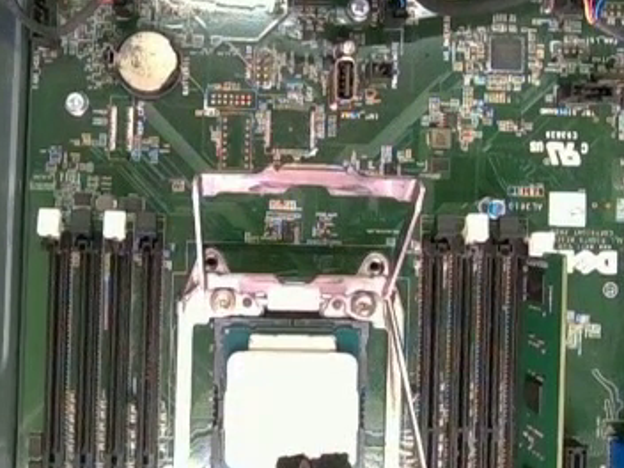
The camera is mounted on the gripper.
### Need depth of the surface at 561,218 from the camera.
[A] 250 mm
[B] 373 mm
A

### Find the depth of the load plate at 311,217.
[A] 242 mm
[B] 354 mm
A

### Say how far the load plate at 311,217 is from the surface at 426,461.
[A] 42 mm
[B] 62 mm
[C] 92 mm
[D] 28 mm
C

